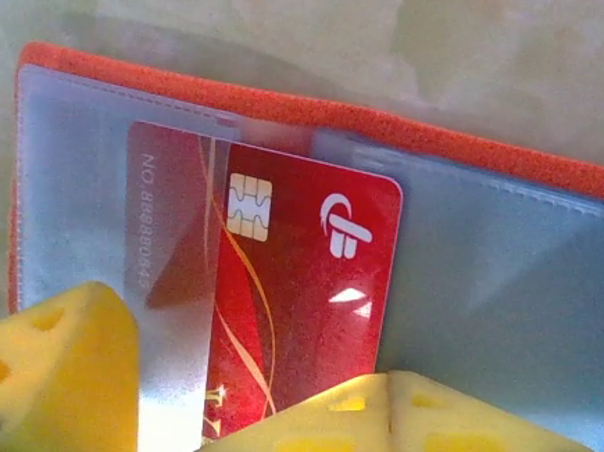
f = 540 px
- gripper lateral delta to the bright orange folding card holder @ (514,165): 2.0 centimeters right
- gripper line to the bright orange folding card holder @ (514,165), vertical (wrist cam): 3.9 centimeters up
